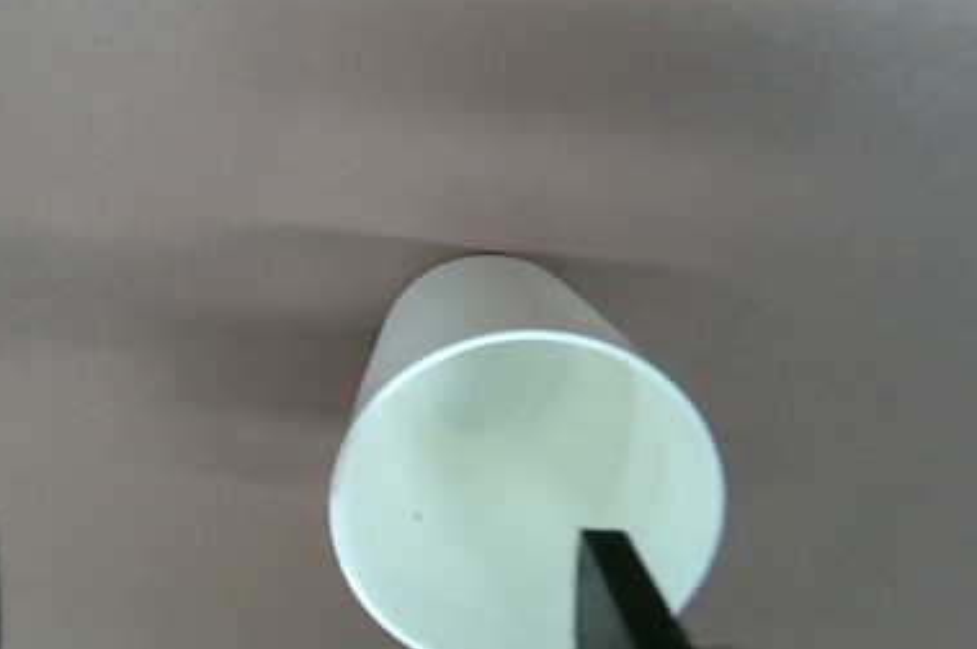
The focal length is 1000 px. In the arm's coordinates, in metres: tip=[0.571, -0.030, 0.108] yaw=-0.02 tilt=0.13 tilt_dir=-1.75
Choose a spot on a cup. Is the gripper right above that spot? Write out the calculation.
Cup: at (514, 428)
Spot straight below the gripper: (319, 340)
Offset right in the picture ~ 0.052 m
Offset up in the picture ~ -0.024 m
Picture right, in the arm's axes = (cos(yaw), sin(yaw)) = (cos(-0.02), sin(-0.02)) = (1.000, -0.020)
Picture up, in the arm's axes = (-sin(yaw), cos(yaw)) = (0.020, 1.000)
Move = offset right * picture right + offset up * picture up = 0.052 * (1.000, -0.020) + (-0.024) * (0.020, 1.000) = (0.052, -0.025) m
New position = tip + move = (0.571, -0.030) + (0.052, -0.025) = (0.623, -0.055) m
Length of the move = sqrt(0.052**2 + (-0.025)**2) = 0.058 m
Lined up (within 0.02 m)? 0.058 >= 0.02, so no
